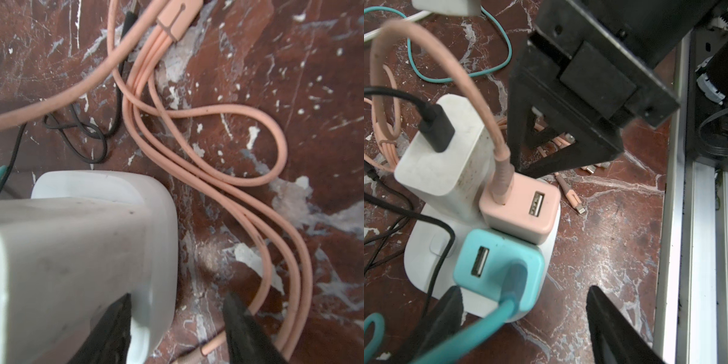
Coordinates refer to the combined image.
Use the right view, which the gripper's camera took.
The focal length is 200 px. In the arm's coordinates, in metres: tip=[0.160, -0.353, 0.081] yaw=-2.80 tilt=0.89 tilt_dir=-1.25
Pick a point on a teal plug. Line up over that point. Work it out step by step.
Teal plug: pixel (500, 265)
Spot straight below the gripper: (523, 299)
Offset right in the picture ≈ -0.010 m
Offset up in the picture ≈ 0.013 m
Picture right, in the arm's axes = (cos(yaw), sin(yaw)) = (cos(-2.80), sin(-2.80)) = (-0.942, -0.335)
Picture up, in the arm's axes = (-sin(yaw), cos(yaw)) = (0.335, -0.942)
Move = offset right · picture right + offset up · picture up = -0.010 · (-0.942, -0.335) + 0.013 · (0.335, -0.942) = (0.014, -0.009) m
New position = tip + move = (0.160, -0.353) + (0.014, -0.009) = (0.174, -0.362) m
Distance to move = √(0.014² + (-0.009)²) = 0.017 m
Already lined up (within 0.02 m)? 0.017 < 0.02, so yes
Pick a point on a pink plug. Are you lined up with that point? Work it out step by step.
Pink plug: pixel (518, 208)
Spot straight below the gripper: (523, 299)
Offset right in the picture ≈ -0.002 m
Offset up in the picture ≈ 0.039 m
Picture right, in the arm's axes = (cos(yaw), sin(yaw)) = (cos(-2.80), sin(-2.80)) = (-0.942, -0.335)
Picture up, in the arm's axes = (-sin(yaw), cos(yaw)) = (0.335, -0.942)
Move = offset right · picture right + offset up · picture up = -0.002 · (-0.942, -0.335) + 0.039 · (0.335, -0.942) = (0.015, -0.036) m
New position = tip + move = (0.160, -0.353) + (0.015, -0.036) = (0.175, -0.389) m
Distance to move = √(0.015² + (-0.036)²) = 0.039 m
Lined up (within 0.02 m)? 0.039 ≥ 0.02, so no
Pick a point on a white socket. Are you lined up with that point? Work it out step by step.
White socket: pixel (421, 252)
Spot straight below the gripper: (523, 299)
Offset right in the picture ≈ -0.068 m
Offset up in the picture ≈ 0.024 m
Picture right, in the arm's axes = (cos(yaw), sin(yaw)) = (cos(-2.80), sin(-2.80)) = (-0.942, -0.335)
Picture up, in the arm's axes = (-sin(yaw), cos(yaw)) = (0.335, -0.942)
Move = offset right · picture right + offset up · picture up = -0.068 · (-0.942, -0.335) + 0.024 · (0.335, -0.942) = (0.072, 0.000) m
New position = tip + move = (0.160, -0.353) + (0.072, 0.000) = (0.232, -0.353) m
Distance to move = √(0.072² + 0.000²) = 0.072 m
Lined up (within 0.02 m)? 0.072 ≥ 0.02, so no
